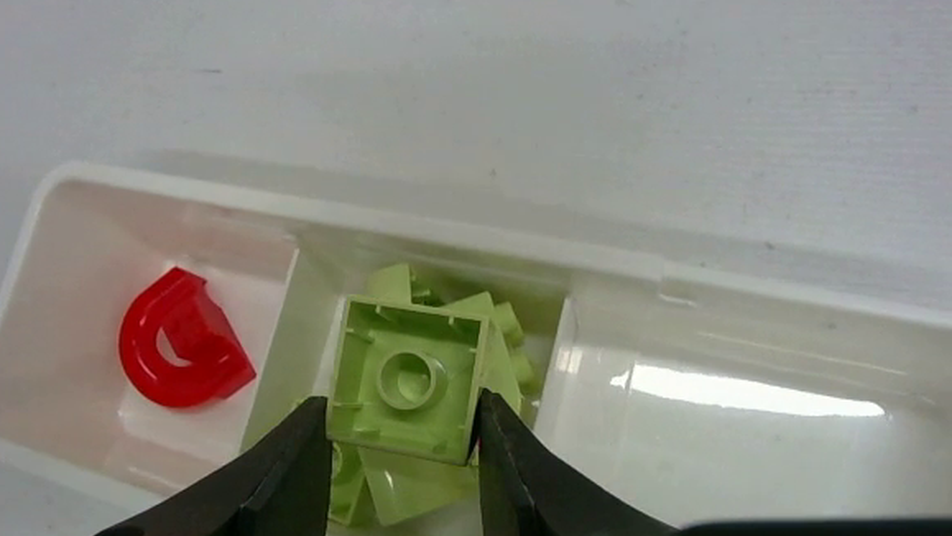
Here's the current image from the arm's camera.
[request] Find the true width of the red arch brick seen at (181, 339). Report lengths in millimeters. No need to be exact. Tell me briefly.
[reply] roughly 42 millimetres
[request] Would you say the red arch brick seen at (181, 339) or the pale green square brick seen at (406, 378) is farther from the camera? Tell me briefly.
[reply] The red arch brick.
[request] The pale green square brick seen at (406, 378) and the white three-compartment tray seen at (755, 293): distance, in millimeters? No need to be exact. Tell me briefly.
[reply] ~83 millimetres
